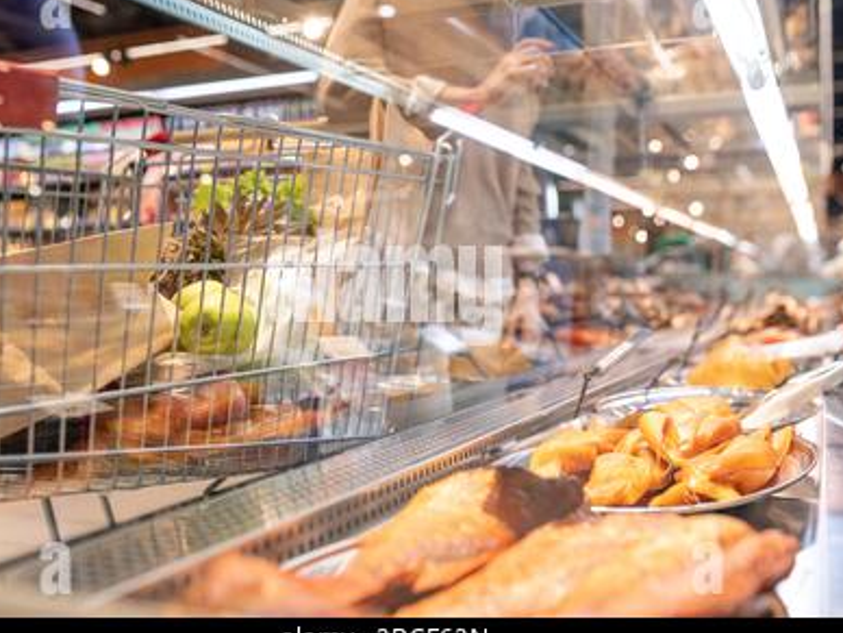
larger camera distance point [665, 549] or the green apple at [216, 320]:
green apple at [216, 320]
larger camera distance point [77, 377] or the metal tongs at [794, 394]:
metal tongs at [794, 394]
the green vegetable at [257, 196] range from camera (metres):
1.40
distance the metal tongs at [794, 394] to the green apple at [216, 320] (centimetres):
62
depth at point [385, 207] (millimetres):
1597
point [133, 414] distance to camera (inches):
50
